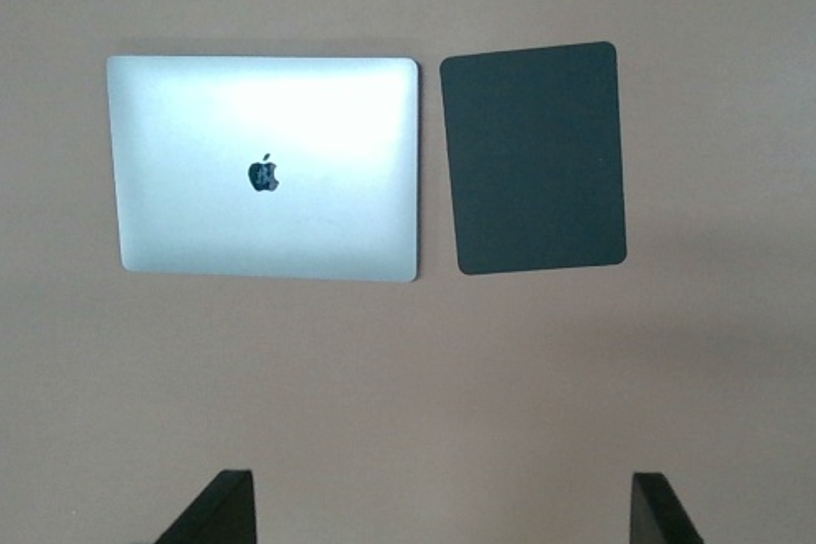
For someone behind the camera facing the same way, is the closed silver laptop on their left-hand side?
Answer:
yes
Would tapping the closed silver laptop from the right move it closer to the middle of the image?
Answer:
no
